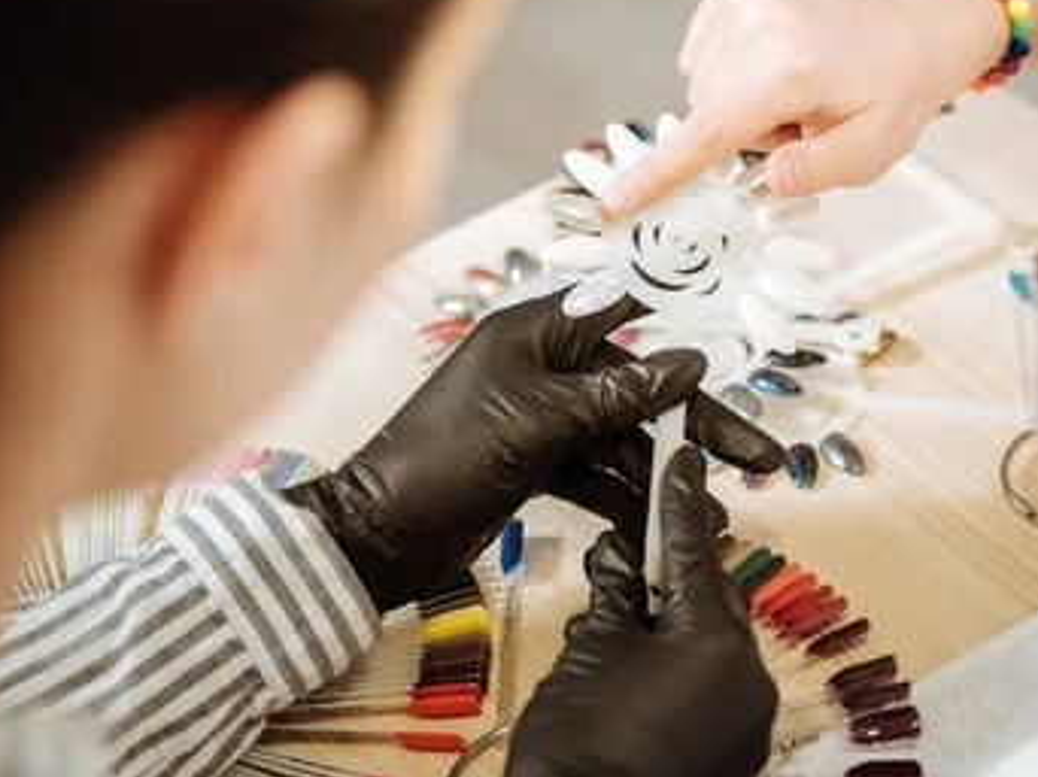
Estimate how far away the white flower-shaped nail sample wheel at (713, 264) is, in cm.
90.5
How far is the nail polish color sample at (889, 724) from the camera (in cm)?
74.9
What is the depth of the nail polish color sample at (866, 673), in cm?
77.0
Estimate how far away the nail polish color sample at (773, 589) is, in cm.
81.2
